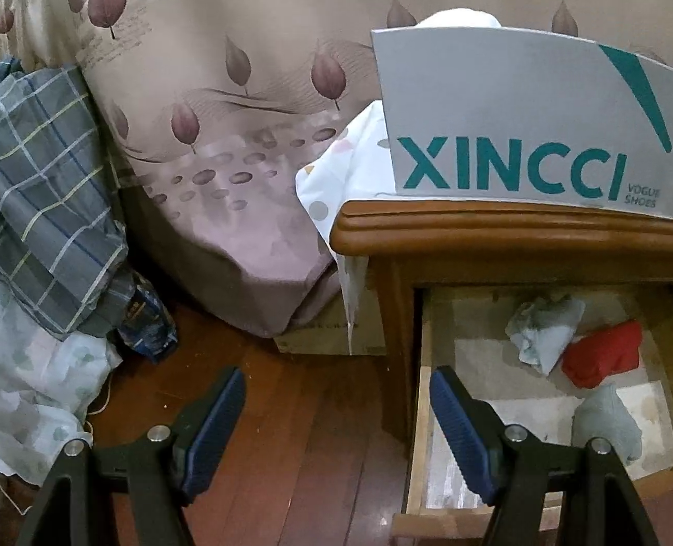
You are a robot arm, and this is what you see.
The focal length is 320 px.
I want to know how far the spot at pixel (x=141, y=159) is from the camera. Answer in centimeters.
The depth is 53.8 cm.
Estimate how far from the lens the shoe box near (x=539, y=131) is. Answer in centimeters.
I'd estimate 15.0 cm.
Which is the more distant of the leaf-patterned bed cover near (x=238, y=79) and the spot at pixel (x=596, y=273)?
The leaf-patterned bed cover near (x=238, y=79) is farther.
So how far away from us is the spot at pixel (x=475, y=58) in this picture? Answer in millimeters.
Its depth is about 135 mm.
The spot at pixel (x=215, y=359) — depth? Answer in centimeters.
Roughly 76.4 cm.
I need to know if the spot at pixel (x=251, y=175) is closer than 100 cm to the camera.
yes
